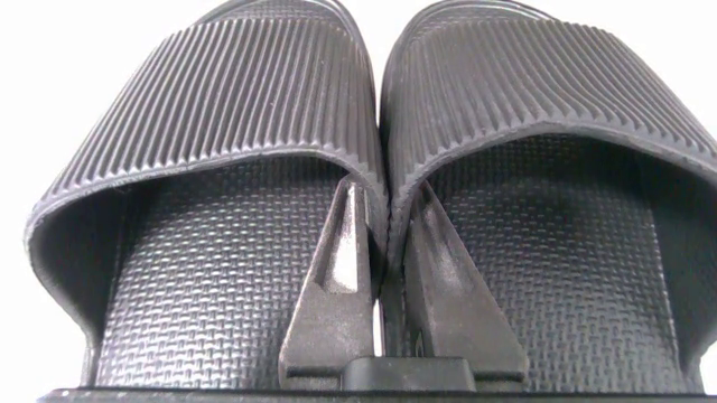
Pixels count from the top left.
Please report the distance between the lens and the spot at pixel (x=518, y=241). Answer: Somewhere near 13 cm.
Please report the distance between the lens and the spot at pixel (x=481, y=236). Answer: Somewhere near 13 cm.
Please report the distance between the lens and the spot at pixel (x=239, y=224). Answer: Somewhere near 13 cm.
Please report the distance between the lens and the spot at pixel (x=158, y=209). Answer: Somewhere near 12 cm.
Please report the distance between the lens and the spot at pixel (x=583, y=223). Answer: Somewhere near 13 cm.
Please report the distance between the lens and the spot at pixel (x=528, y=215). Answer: Somewhere near 13 cm.
